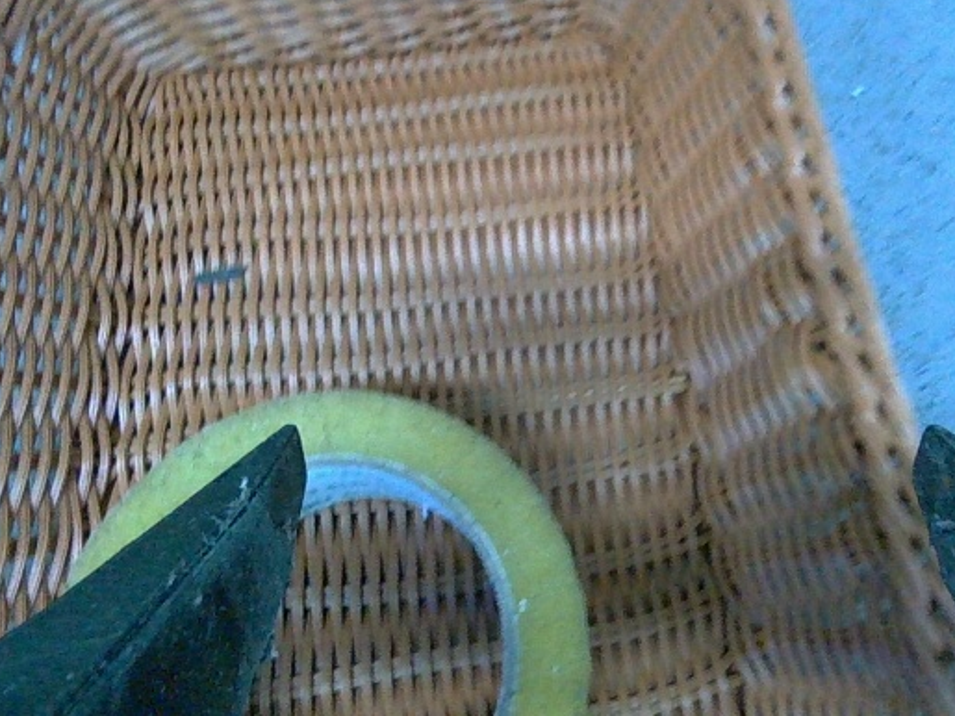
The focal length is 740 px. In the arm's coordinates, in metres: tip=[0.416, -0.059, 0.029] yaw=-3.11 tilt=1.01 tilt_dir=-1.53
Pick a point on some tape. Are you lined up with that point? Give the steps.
Tape: at (371, 446)
Going straight down, the gripper lands at: (575, 525)
Offset right in the picture ≈ -0.045 m
Offset up in the picture ≈ 0.015 m
Picture right, in the arm's axes = (cos(yaw), sin(yaw)) = (cos(-3.11), sin(-3.11)) = (-1.000, -0.032)
Picture up, in the arm's axes = (-sin(yaw), cos(yaw)) = (0.032, -1.000)
Move = offset right × picture right + offset up × picture up = -0.045 × (-1.000, -0.032) + 0.015 × (0.032, -1.000) = (0.045, -0.014) m
Target = tip + move = (0.416, -0.059) + (0.045, -0.014) = (0.461, -0.073) m
Length of the move = √(0.045² + (-0.014)²) = 0.047 m
Lined up (within 0.02 m)? 0.047 ≥ 0.02, so no
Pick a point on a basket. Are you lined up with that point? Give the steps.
Basket: at (449, 127)
Going straight down, the gripper lands at: (575, 525)
Offset right in the picture ≈ -0.040 m
Offset up in the picture ≈ 0.136 m
Picture right, in the arm's axes = (cos(yaw), sin(yaw)) = (cos(-3.11), sin(-3.11)) = (-1.000, -0.032)
Picture up, in the arm's axes = (-sin(yaw), cos(yaw)) = (0.032, -1.000)
Move = offset right × picture right + offset up × picture up = -0.040 × (-1.000, -0.032) + 0.136 × (0.032, -1.000) = (0.044, -0.135) m
Target = tip + move = (0.416, -0.059) + (0.044, -0.135) = (0.460, -0.194) m
Length of the move = √(0.044² + (-0.135)²) = 0.142 m
Lined up (within 0.02 m)? 0.142 ≥ 0.02, so no
